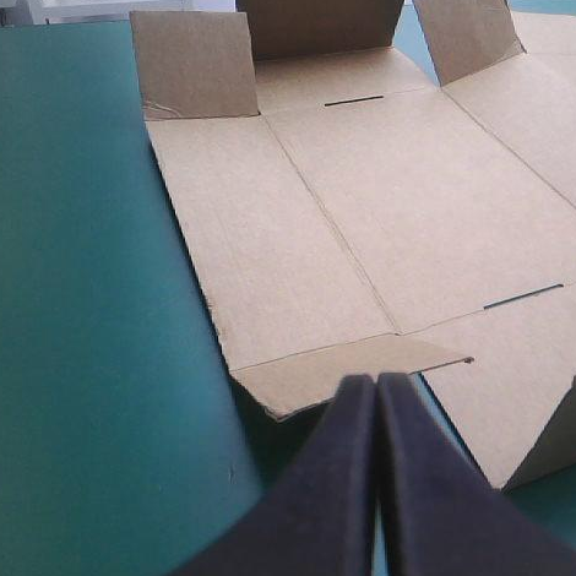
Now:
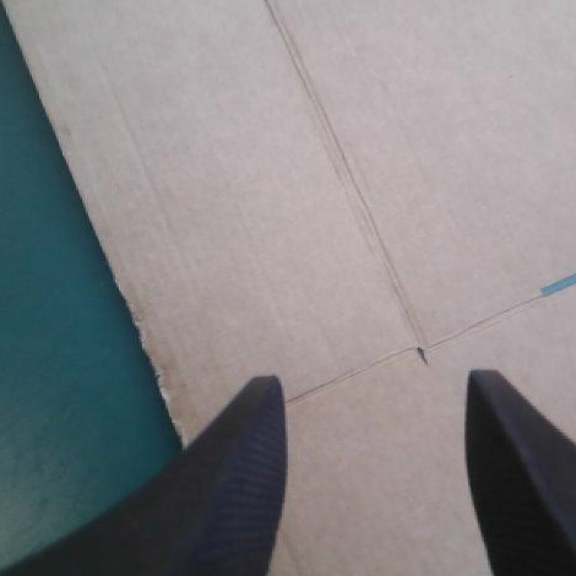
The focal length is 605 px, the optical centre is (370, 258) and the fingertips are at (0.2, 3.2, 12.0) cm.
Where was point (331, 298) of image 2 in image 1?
[335, 303]
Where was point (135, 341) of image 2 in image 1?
[207, 317]
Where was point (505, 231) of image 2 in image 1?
[455, 277]
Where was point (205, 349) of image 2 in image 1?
[250, 322]
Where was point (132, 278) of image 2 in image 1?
[211, 286]
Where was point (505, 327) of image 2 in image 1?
[458, 325]
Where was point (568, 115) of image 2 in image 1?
[491, 225]
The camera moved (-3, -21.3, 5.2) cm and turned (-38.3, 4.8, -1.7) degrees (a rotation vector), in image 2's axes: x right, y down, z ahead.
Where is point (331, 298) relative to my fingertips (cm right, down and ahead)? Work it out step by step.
Same point in image 1: (335, 303)
Lens distortion: small
Without the rotation = (335, 303) rotated by (38.3, -4.8, 1.7) degrees = (275, -155)
Parallax in y = -155 - 298 = -453 px
Pixels from centre = -155 - 258 = -413 px
Depth = (focal length · move down - pixels from centre · move ahead) / parallax = (605 · (-21.3) - (-413) · 5.2) / (-453) = (-12886.5 - (-2147.6)) / (-453) = -10738.9 / (-453) = 23.7 cm
Right of the camera = (x - centre x) · depth / focal length = (331 - 370) · 23.7 / 605 = -1.5 cm
Down from the camera = (y - centre y) · depth / focal length = (298 - 258) · 23.7 / 605 = 1.6 cm
From the fingertips = (right, down, depth) - fingertips = (-1.5, 1.6, 23.7) - (0.2, 3.2, 12.0) = (-1.7, -1.6, 11.7) cm
If I closed now, would that point be between the fingertips? no
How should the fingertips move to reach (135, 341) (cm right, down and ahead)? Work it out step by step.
Same point in image 1: (207, 317)
Lens distortion: small
Without the rotation = (207, 317) rotated by (38.3, -4.8, 1.7) degrees = (117, -144)
Parallax in y = -144 - 341 = -485 px
Pixels from centre = -144 - 258 = -402 px
Depth = (focal length · move down - pixels from centre · move ahead) / parallax = (605 · (-21.3) - (-402) · 5.2) / (-485) = (-12886.5 - (-2090.4)) / (-485) = -10796.1 / (-485) = 22.3 cm
Right of the camera = (x - centre x) · depth / focal length = (135 - 370) · 22.3 / 605 = -8.7 cm
Down from the camera = (y - centre y) · depth / focal length = (341 - 258) · 22.3 / 605 = 3.1 cm
From the fingertips = (right, down, depth) - fingertips = (-8.7, 3.1, 22.3) - (0.2, 3.2, 12.0) = (-8.9, -0.1, 10.3) cm
If I closed now, would that point be between the fingertips? no
